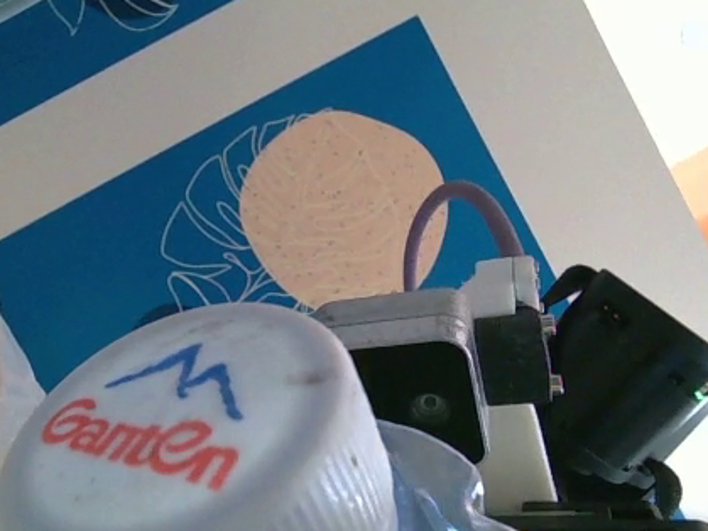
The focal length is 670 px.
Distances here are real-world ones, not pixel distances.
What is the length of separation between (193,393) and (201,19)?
758 millimetres

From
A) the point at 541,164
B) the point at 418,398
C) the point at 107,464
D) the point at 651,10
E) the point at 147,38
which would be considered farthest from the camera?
the point at 651,10

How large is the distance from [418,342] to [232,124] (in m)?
0.649

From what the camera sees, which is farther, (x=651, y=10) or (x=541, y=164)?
(x=651, y=10)

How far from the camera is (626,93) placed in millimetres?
839

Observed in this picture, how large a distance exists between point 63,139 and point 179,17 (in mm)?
190

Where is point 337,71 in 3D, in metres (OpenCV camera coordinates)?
(-0.021, -0.220, 0.781)

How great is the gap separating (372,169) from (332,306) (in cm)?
62.4

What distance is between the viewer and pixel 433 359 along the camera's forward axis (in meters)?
0.156

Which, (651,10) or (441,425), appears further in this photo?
(651,10)

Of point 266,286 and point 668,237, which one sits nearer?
point 266,286

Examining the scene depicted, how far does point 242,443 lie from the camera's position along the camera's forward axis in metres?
0.068

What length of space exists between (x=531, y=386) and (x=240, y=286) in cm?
60.7

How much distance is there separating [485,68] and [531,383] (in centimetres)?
69.9

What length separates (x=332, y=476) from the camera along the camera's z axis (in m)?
0.068

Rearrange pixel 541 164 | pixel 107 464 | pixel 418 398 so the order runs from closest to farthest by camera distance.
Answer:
pixel 107 464, pixel 418 398, pixel 541 164

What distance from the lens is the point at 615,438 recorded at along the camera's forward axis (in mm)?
233

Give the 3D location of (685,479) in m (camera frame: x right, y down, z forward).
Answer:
(0.398, 0.259, 0.824)

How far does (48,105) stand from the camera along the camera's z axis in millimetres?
725

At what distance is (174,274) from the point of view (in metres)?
0.739

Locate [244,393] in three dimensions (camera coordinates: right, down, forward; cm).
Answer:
(-1.2, 1.5, 7.4)

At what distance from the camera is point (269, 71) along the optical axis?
76.8cm

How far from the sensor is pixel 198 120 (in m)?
0.753
